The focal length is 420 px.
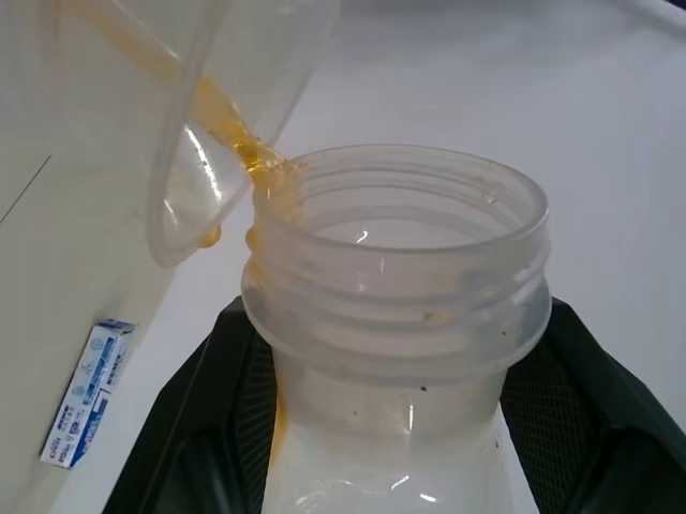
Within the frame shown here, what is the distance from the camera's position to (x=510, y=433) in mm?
81

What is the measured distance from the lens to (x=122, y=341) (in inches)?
18.77

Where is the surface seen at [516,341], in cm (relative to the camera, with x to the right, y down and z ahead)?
(3.1, 1.4, 7.2)

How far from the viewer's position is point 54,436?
0.465m

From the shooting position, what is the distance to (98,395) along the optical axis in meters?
0.472

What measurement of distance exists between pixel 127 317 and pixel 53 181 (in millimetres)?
316

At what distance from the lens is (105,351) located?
46.4cm

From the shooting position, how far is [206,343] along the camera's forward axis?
0.071m

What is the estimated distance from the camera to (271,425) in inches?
3.02

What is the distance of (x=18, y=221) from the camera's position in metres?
0.266

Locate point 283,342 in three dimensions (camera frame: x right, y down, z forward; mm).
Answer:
(-9, 14, 71)

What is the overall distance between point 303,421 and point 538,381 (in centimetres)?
4.3

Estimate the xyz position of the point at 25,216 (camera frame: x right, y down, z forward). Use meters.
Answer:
(-0.203, -0.026, 0.271)

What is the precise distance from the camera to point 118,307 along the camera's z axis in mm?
511
